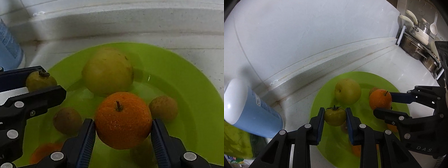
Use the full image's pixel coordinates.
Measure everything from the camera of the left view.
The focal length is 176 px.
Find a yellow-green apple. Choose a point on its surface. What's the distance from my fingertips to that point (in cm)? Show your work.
Where the fingertips would meet: at (124, 123), depth ≈ 12.9 cm
Yellow-green apple: at (108, 70), depth ≈ 15.6 cm
Forward = object depth - fingertip depth = 15.6 - 12.9 = 2.7 cm
Right of the fingertips ≈ -1.4 cm
Down from the fingertips ≈ -4.1 cm
Distance = √(forward² + right² + down²) = √(2.7² + (-1.4)² + (-4.1)²) = 5.1 cm
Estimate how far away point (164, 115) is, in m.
0.150
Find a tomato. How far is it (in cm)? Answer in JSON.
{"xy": [39, 79], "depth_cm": 13.9}
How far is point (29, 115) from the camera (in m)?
0.114
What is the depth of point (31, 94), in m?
0.121
